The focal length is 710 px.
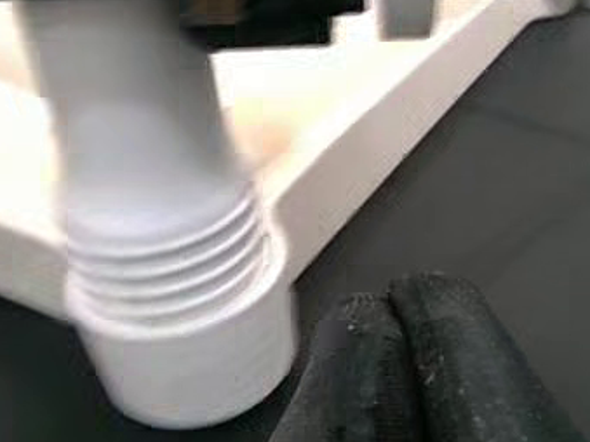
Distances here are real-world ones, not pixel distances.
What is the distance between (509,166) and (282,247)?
153 mm

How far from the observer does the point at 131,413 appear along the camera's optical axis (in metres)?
0.215

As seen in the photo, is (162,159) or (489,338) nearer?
(489,338)

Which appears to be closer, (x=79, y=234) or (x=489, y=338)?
(x=489, y=338)

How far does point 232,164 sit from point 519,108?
0.227m

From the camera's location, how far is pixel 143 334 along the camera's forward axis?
18.7 cm

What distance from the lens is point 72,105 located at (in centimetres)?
16.1

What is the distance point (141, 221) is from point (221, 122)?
1.24 inches

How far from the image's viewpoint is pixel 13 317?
0.267 m

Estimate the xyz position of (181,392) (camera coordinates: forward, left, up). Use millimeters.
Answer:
(200, 31, -48)

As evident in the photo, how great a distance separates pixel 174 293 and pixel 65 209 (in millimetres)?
35

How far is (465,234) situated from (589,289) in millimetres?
54

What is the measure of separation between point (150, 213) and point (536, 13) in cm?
33.5

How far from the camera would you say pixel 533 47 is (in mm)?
433

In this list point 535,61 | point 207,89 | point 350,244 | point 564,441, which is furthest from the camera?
point 535,61

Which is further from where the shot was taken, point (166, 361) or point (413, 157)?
point (413, 157)

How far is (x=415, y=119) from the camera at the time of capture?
1.046ft

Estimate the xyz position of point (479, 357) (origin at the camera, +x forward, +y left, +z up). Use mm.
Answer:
(72, -19, -14)

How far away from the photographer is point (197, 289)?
185mm

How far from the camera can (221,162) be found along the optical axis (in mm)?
181

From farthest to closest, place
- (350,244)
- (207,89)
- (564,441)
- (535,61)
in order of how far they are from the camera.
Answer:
(535,61) > (350,244) > (207,89) > (564,441)

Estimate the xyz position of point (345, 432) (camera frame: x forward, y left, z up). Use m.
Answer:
(0.064, -0.005, -0.019)

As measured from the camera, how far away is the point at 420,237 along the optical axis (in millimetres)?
282
